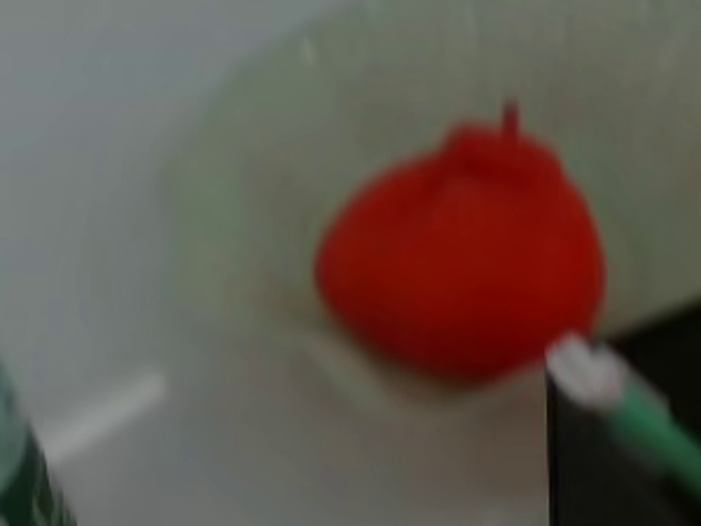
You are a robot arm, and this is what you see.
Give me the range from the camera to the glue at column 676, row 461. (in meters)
The glue at column 676, row 461 lies at roughly 0.319 m from the camera.
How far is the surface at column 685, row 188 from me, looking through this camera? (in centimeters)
From where the picture was taken, the surface at column 685, row 188 is about 48.0 cm away.
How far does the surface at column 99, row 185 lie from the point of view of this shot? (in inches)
The surface at column 99, row 185 has a depth from the camera of 21.4 in.
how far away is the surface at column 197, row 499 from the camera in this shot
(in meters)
The z-distance from the camera to the surface at column 197, row 499 is 0.428 m.
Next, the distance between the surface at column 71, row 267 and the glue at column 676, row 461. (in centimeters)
The surface at column 71, row 267 and the glue at column 676, row 461 are 26.1 cm apart.
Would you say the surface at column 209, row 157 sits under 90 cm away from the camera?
yes
